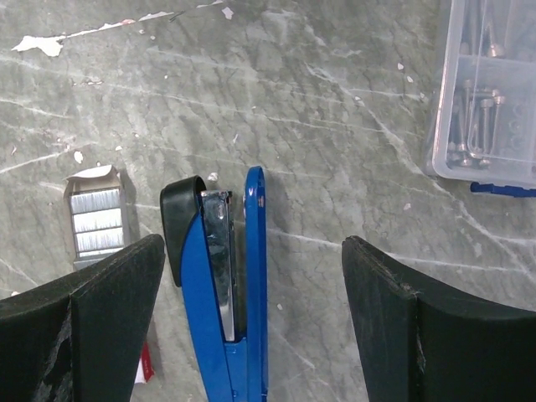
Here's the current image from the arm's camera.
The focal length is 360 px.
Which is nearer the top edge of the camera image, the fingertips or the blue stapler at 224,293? The fingertips are closer to the top edge than the blue stapler at 224,293.
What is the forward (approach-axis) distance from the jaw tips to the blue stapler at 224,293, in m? Roughly 0.018 meters ahead of the tips.
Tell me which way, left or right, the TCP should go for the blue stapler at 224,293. Left for the blue stapler at 224,293.
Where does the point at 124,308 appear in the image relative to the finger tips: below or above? The point at 124,308 appears below the finger tips in the image.
